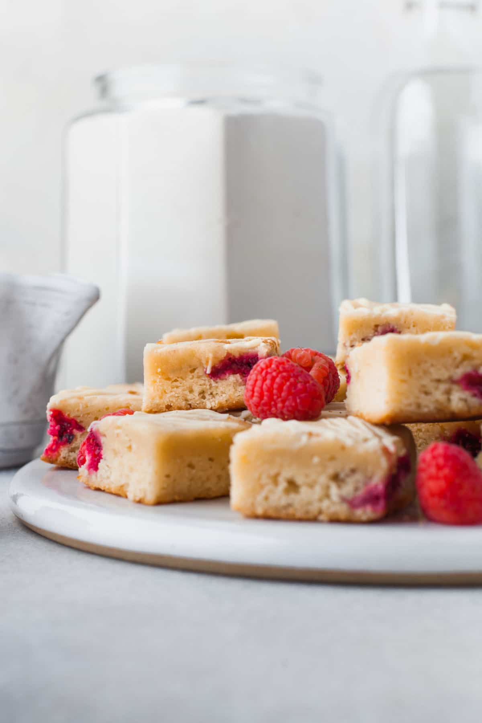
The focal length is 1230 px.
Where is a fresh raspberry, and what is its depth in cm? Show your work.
Position in the image: (283, 391)
Edges: (247, 379), (324, 403)
Span in the image = √((324 − 247)² + (403 − 379)²) = 81 px
Physical span ≈ 2.7 cm
Distance from the camera = focal length × physical span / span in the image = 1230 × 2.7 / 81 = 41.0 cm
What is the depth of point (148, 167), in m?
0.59
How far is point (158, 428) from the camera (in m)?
0.39
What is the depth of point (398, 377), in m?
0.39
